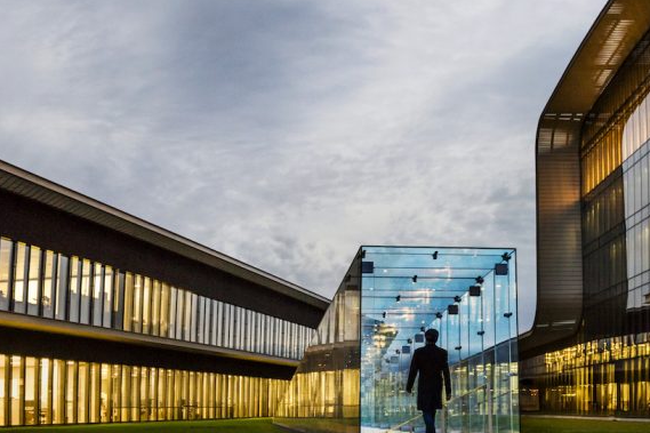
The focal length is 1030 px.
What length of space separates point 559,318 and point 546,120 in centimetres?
1488

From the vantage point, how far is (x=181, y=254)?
208 feet

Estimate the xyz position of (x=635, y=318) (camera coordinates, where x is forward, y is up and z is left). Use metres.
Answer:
(60.50, -5.97, -18.24)

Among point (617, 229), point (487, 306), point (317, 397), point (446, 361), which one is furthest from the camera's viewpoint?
point (617, 229)

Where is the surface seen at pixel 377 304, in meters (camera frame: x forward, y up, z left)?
(24.38, -2.08, -1.24)

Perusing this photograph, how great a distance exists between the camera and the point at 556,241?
76047mm

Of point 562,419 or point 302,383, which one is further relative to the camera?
point 562,419

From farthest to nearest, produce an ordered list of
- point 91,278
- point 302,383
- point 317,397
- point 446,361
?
1. point 91,278
2. point 302,383
3. point 317,397
4. point 446,361

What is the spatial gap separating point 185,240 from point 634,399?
2827 centimetres

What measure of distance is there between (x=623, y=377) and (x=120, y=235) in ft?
103

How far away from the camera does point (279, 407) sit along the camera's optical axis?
6196cm

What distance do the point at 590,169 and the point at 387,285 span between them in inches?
2060

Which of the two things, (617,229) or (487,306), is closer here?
(487,306)

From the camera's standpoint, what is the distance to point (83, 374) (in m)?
50.2

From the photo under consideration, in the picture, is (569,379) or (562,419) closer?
(562,419)

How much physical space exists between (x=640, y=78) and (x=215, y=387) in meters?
33.8

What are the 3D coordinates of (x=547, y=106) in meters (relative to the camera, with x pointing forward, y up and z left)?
(73.27, 7.79, -15.83)

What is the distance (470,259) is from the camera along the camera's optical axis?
23.9m

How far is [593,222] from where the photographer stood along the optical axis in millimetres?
71239

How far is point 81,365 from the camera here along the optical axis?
164 ft

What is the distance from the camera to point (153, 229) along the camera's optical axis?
184 ft

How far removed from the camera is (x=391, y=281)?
23963 millimetres

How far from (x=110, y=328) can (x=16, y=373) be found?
815cm
